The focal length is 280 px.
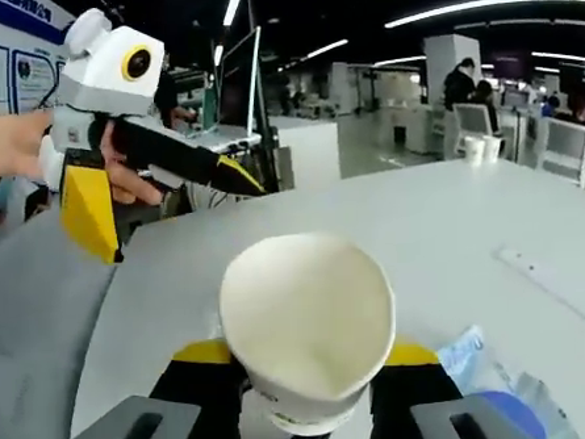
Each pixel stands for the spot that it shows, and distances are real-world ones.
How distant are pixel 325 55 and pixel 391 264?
205.12 inches

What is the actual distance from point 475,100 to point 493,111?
0.226 m

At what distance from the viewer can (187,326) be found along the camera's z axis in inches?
11.48

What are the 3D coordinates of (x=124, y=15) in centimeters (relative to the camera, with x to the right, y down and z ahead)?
(-242.8, -287.5, 257.4)

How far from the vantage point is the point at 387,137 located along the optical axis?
432.7 cm

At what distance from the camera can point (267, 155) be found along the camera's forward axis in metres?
0.738

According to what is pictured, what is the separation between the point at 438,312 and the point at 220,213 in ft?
1.576

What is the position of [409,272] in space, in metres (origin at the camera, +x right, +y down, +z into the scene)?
(0.152, 0.070, 0.334)

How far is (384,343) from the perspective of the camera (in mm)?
70

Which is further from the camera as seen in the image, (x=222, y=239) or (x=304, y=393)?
(x=222, y=239)

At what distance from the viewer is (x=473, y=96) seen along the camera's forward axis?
2210 mm

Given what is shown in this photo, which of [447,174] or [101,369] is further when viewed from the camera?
[447,174]

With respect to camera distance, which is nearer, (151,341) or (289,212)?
(151,341)

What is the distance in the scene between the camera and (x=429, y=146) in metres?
3.727

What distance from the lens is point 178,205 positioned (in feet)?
6.154

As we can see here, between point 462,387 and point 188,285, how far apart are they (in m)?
0.352

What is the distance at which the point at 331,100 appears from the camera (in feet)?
15.837

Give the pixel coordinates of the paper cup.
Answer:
[308,325]
